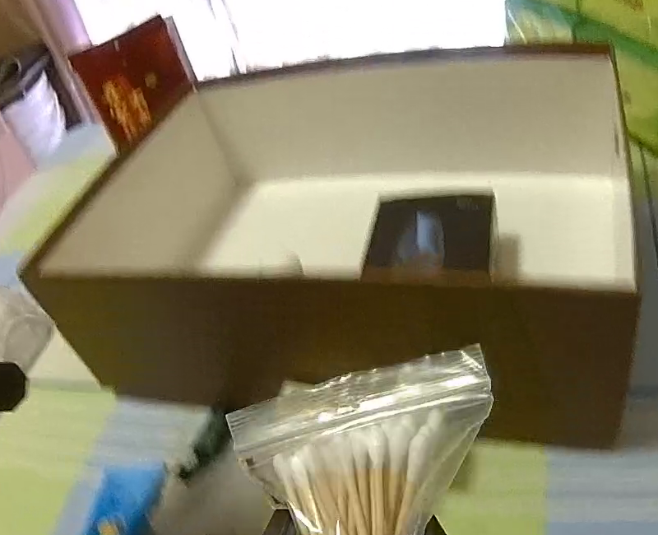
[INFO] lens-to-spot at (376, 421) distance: 0.14 m
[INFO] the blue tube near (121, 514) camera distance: 0.32 m
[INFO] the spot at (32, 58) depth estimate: 1.52 m
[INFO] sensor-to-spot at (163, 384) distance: 0.38 m
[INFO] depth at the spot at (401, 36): 1.47 m
